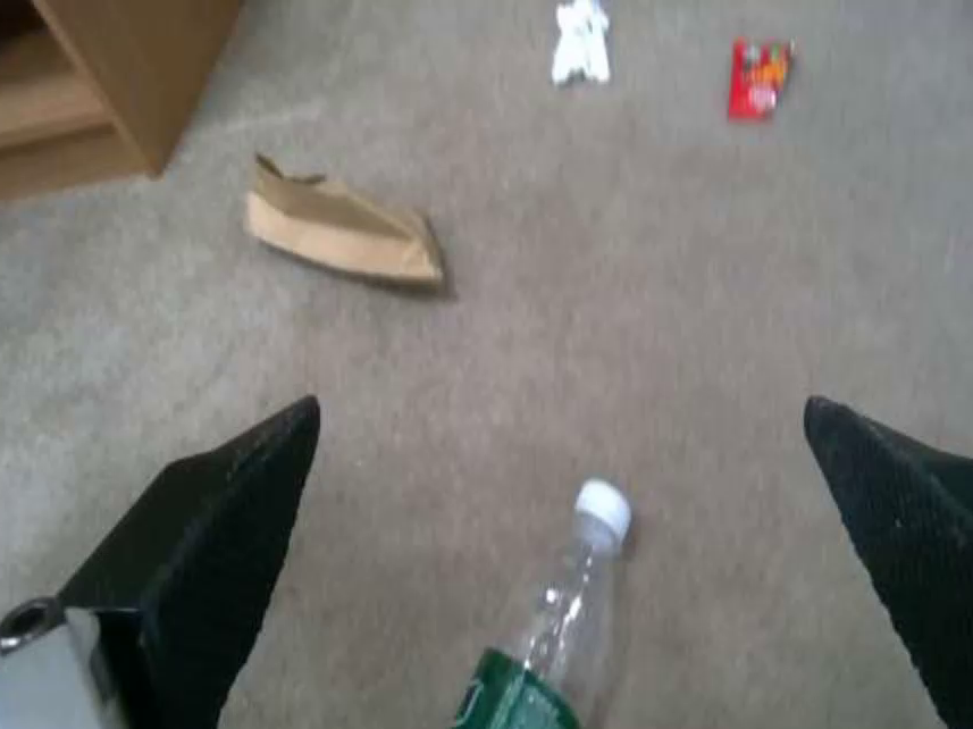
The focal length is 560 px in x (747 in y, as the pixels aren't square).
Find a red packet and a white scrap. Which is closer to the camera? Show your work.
Red packet: at (757, 80), depth ≈ 48.0 cm
White scrap: at (580, 39), depth ≈ 57.3 cm
Comparison: 48.0 < 57.3
Closer: red packet
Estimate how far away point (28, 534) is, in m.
0.42
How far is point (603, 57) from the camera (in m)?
0.55
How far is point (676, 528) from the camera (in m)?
0.32
